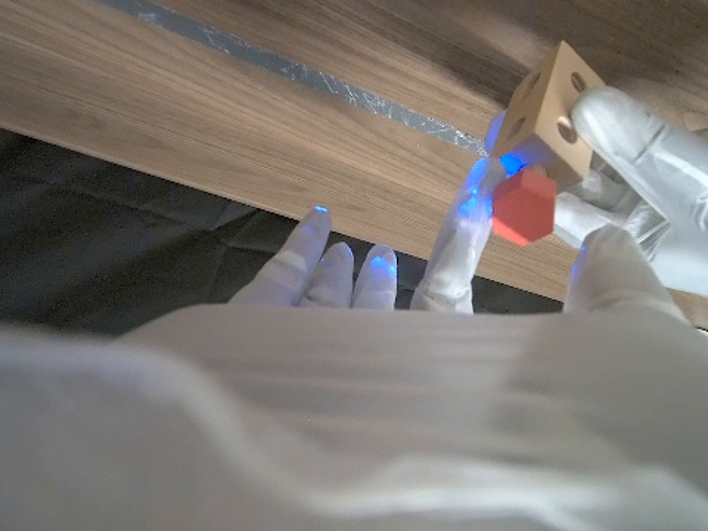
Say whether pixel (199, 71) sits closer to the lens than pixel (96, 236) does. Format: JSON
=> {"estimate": true}
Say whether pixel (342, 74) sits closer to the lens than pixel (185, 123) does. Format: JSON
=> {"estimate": true}
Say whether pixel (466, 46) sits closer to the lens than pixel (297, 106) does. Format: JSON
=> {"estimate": true}
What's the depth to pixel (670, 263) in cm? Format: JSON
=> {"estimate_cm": 15.2}
